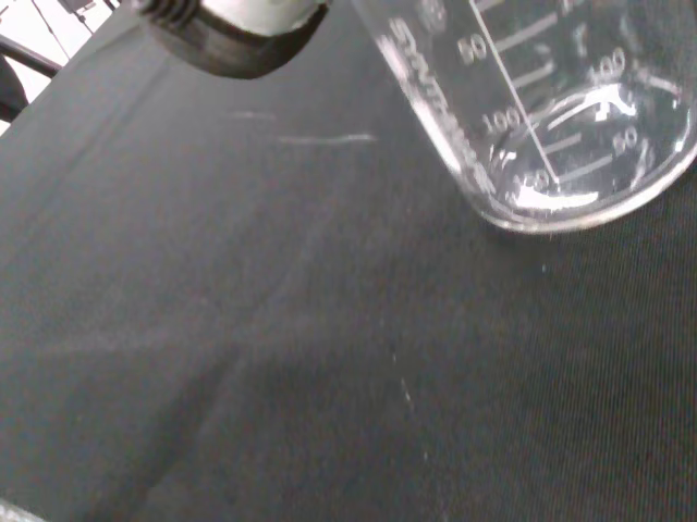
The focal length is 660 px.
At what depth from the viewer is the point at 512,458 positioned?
13.6 cm

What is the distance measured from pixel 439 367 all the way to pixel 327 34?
238 millimetres

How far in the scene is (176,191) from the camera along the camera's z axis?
31.7cm

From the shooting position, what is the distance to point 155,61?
50.1 cm

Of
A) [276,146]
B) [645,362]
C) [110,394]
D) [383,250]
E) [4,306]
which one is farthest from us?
[4,306]

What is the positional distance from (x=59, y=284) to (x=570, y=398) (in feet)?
0.855

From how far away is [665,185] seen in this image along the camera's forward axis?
6.24 inches

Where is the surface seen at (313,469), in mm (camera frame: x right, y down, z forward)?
(-9, 50, 162)

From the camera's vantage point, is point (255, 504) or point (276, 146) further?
point (276, 146)

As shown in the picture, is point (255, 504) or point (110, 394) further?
point (110, 394)

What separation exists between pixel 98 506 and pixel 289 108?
189mm

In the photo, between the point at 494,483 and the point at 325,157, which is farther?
the point at 325,157

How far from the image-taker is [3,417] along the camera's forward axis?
0.263 metres

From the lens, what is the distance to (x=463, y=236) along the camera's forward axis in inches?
7.31

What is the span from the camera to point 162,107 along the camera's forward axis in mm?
417

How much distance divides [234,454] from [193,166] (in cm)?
18.2

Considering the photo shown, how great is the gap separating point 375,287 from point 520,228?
4.4 cm

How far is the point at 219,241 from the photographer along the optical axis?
0.859ft

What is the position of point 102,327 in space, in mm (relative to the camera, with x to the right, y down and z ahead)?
(-99, 26, 267)

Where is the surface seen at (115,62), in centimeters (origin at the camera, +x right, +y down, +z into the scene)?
(-20.0, -17.0, 57.1)

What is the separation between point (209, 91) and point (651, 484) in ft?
1.085

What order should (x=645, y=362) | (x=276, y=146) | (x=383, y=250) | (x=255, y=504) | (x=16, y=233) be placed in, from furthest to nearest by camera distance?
1. (x=16, y=233)
2. (x=276, y=146)
3. (x=383, y=250)
4. (x=255, y=504)
5. (x=645, y=362)

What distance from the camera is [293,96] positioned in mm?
316
